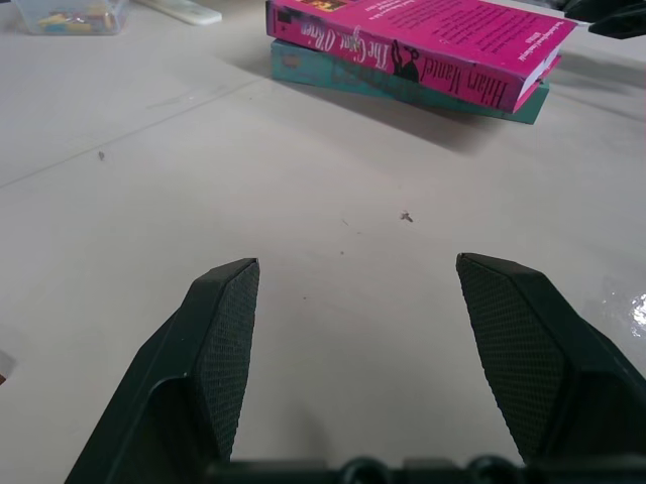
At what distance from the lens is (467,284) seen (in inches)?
3.95

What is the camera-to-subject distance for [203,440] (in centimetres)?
6.4

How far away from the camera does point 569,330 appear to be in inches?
2.52

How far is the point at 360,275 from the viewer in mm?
193

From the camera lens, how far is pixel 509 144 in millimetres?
297

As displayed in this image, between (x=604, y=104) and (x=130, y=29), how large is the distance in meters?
0.483

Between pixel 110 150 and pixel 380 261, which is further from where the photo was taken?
pixel 110 150

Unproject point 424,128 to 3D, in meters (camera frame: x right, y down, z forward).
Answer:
(0.078, -0.088, 0.304)

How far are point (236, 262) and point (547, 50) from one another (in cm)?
29.7

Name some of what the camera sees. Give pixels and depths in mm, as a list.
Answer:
- pink book (424, 46): 284 mm

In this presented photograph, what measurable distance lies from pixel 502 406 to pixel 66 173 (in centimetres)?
25.9

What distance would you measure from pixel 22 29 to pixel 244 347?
51.7 centimetres

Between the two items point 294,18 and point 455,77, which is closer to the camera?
point 455,77

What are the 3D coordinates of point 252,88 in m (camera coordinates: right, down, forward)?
(-0.059, -0.131, 0.333)

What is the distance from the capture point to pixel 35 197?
222 mm

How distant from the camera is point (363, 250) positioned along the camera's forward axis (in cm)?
20.6

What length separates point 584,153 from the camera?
0.965 feet
